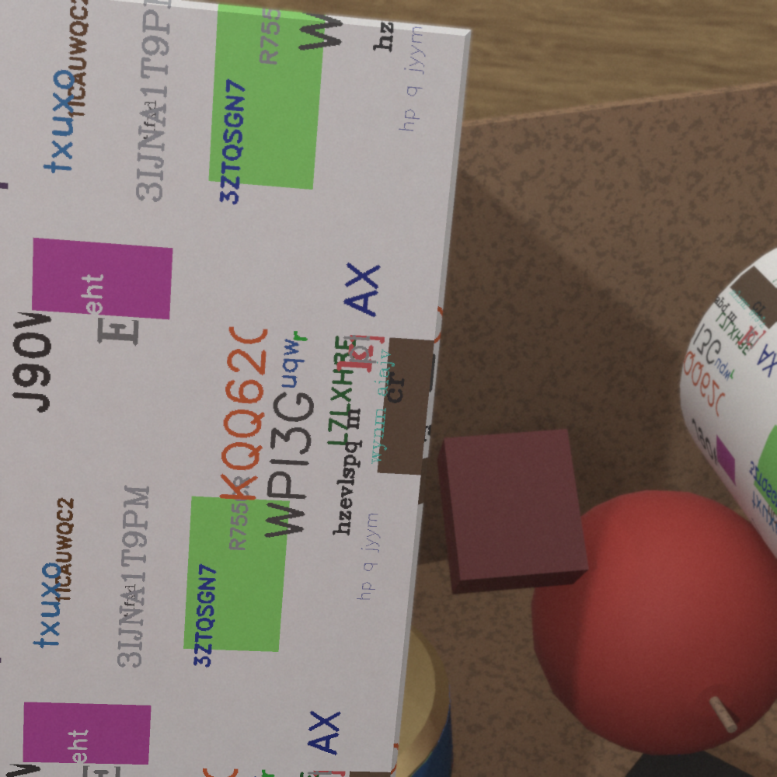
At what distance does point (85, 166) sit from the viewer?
0.433ft

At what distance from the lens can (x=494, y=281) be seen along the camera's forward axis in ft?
1.266

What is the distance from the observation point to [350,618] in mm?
149

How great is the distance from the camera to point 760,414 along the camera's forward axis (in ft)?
0.940

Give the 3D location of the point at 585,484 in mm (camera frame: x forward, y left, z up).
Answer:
(437, -73, -35)

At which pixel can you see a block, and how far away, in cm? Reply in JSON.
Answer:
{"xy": [510, 511], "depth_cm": 29.0}

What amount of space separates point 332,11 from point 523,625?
305.3 centimetres

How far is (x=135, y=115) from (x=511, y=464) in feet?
0.590

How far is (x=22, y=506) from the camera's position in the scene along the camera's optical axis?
141 millimetres

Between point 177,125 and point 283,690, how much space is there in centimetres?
7.1

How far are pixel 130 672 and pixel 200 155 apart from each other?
0.210 feet

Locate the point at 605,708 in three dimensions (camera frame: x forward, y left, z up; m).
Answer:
(0.300, -0.055, -0.081)

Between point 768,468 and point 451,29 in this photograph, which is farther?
point 768,468

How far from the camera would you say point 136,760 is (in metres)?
0.150

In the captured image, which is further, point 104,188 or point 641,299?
point 641,299

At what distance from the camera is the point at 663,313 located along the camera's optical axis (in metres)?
0.405

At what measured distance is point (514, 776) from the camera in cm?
35.7

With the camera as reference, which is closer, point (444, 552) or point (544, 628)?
point (544, 628)
